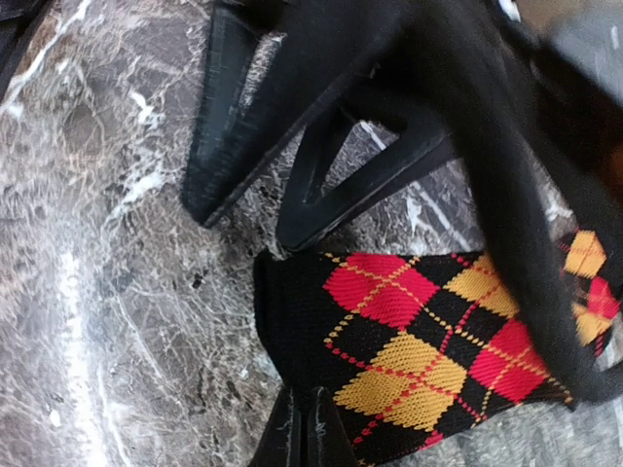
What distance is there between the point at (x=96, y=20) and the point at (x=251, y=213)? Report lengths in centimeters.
Close to 19.1 centimeters.
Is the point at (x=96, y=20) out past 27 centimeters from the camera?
Nope.
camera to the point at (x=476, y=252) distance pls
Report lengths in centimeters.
The camera is 14.8 centimeters from the point at (x=476, y=252).
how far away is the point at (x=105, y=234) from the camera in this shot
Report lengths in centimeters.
The point at (x=105, y=234) sits about 10.6 centimeters away.
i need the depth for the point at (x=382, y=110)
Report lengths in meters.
Maybe 0.106 meters.
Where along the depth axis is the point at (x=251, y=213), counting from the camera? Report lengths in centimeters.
About 12.9 centimeters.
